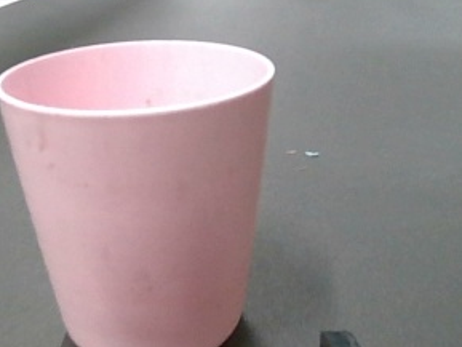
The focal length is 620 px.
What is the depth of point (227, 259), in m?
0.169
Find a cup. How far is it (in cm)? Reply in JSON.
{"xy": [138, 200], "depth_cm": 14.6}
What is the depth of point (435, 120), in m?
0.360
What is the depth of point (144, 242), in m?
0.152
